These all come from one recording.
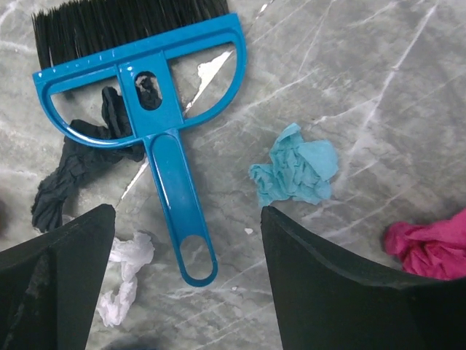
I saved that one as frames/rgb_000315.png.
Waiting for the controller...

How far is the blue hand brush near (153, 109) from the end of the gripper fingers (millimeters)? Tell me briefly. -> Roughly 54 mm.
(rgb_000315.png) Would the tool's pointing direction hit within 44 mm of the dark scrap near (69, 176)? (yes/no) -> No.
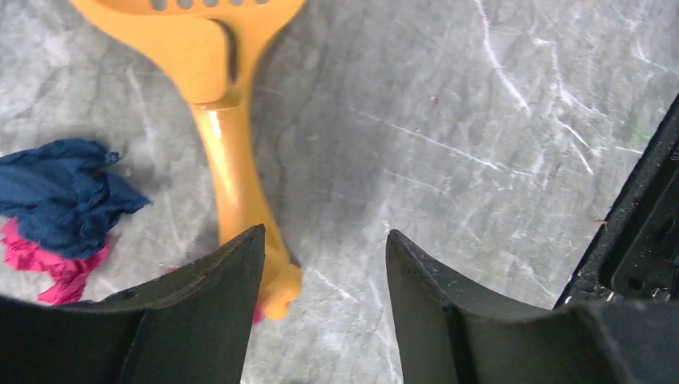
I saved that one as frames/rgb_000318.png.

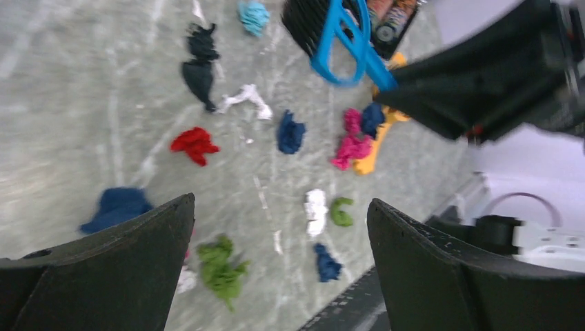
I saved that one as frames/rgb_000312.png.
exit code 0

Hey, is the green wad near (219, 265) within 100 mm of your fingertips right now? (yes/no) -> No.
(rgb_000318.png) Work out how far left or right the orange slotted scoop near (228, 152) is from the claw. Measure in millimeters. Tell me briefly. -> About 39 mm to the left.
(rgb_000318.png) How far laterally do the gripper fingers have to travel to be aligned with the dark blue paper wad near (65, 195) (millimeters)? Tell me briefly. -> Maybe 103 mm to the left.
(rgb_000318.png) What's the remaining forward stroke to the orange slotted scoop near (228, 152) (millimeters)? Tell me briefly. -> The orange slotted scoop near (228, 152): 21 mm.
